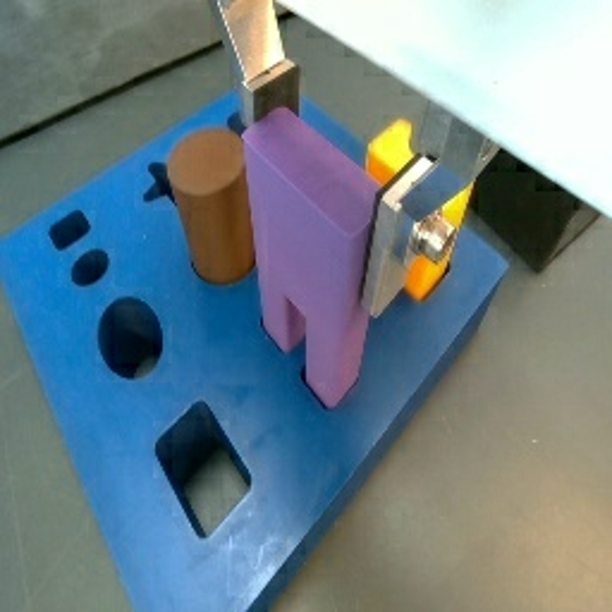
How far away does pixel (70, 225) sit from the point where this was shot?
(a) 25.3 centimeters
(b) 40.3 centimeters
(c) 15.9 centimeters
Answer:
(a)
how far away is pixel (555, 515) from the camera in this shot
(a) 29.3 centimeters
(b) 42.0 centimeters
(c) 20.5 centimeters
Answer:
(c)
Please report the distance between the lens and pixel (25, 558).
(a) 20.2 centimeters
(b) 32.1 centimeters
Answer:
(a)
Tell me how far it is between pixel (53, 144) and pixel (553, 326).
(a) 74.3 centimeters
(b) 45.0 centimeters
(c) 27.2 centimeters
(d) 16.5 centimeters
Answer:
(b)
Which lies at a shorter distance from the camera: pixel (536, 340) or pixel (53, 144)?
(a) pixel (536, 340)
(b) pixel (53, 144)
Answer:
(a)
